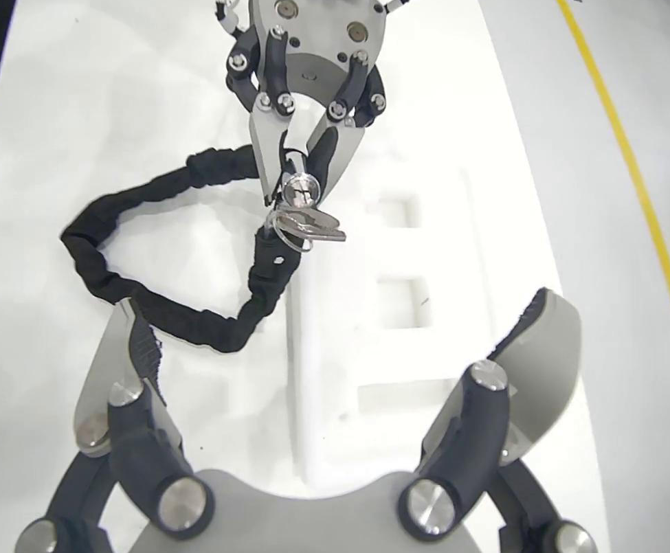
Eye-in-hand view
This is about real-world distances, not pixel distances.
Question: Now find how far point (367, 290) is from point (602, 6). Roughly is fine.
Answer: 2684 mm

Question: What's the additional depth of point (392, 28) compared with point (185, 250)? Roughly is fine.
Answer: 118 mm

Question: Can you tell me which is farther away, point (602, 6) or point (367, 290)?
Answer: Point (602, 6)

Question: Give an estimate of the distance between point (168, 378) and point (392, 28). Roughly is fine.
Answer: 479 mm

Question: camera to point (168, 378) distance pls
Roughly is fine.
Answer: 269 mm

